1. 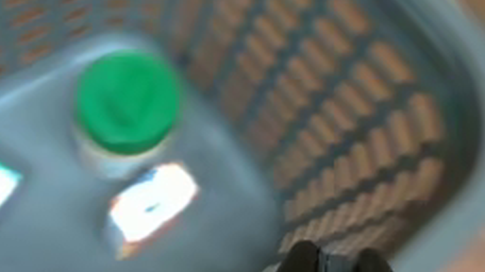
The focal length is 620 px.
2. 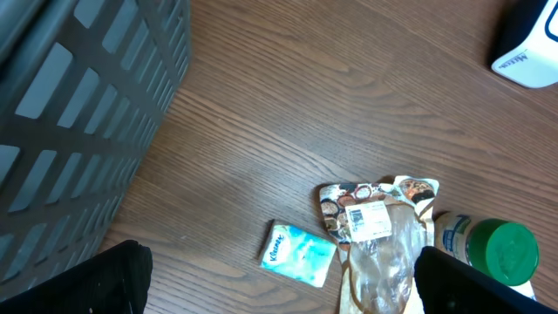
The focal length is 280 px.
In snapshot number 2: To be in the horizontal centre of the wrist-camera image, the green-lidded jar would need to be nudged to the left.
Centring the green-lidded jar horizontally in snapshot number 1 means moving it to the right.
